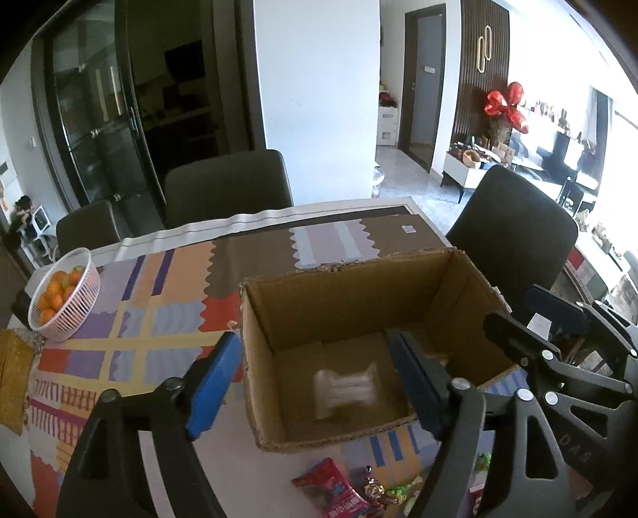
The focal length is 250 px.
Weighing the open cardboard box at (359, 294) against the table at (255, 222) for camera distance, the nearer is the open cardboard box.
